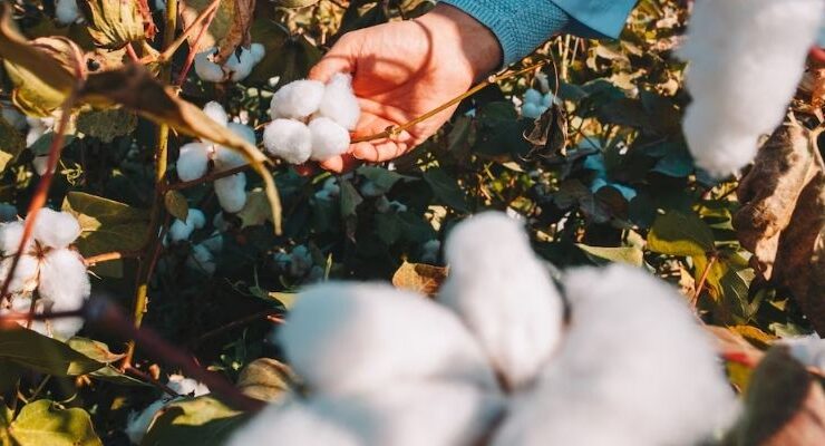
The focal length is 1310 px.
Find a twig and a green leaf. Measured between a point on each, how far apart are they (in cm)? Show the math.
Twig: at (446, 105), depth ≈ 103.2 cm
Green leaf: at (106, 224), depth ≈ 99.3 cm
Offset in the image plane ≈ 27.6 cm
Depth offset = 103.2 − 99.3 = 3.9 cm
Total distance = √(offset in the image plane² + depth offset²) = √(27.6² + 3.9²) = 27.9 cm
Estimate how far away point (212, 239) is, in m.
1.231
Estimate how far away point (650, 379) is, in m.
0.547
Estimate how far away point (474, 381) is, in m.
0.567
